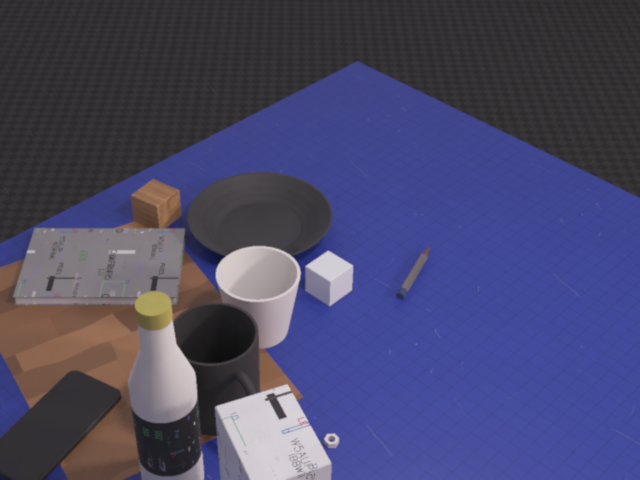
deeper object, pixel (375, 447) vs the bottle at (164, 397): pixel (375, 447)
depth to pixel (226, 85): 3.1 m
depth of the cup at (260, 283): 1.2 m
front-most of pixel (427, 68), the pencil at (412, 274): the pencil at (412, 274)
